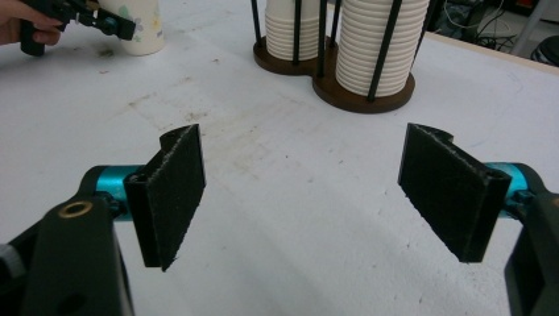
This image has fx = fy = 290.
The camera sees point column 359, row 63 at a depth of 26 cm.
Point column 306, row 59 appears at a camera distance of 33 cm.
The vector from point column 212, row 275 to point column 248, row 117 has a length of 15 cm.
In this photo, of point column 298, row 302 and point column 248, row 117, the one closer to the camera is point column 298, row 302.
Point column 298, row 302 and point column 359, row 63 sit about 21 cm from each other.
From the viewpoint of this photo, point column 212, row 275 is 17 cm away.
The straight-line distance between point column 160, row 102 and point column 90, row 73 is 13 cm.
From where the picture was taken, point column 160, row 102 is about 30 cm away.
